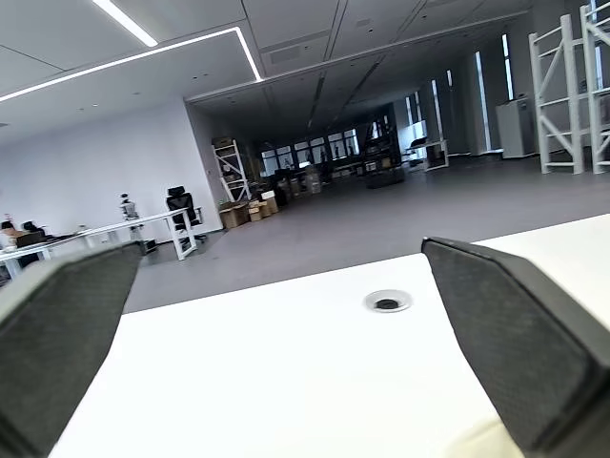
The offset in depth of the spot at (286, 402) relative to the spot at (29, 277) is 21 cm.
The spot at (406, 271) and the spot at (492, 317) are 47 cm apart.
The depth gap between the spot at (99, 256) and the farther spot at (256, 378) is 24 cm.
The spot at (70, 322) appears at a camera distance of 6 cm.
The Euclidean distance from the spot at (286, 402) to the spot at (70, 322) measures 25 cm.
